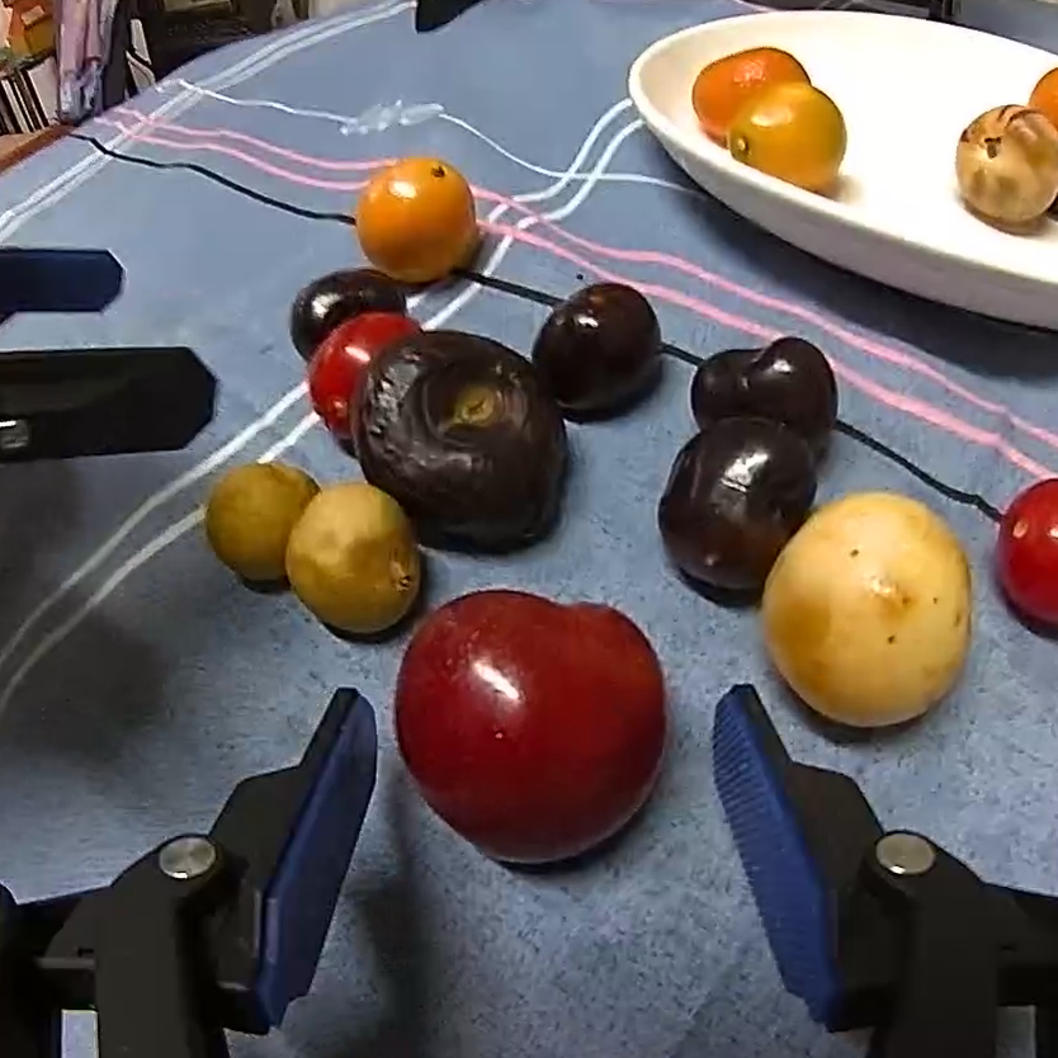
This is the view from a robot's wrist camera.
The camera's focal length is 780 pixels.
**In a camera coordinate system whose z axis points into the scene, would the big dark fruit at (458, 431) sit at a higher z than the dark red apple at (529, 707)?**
Yes.

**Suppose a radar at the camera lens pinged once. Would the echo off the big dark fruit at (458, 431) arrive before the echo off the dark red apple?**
No.

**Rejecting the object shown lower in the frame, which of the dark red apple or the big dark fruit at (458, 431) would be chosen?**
The big dark fruit.

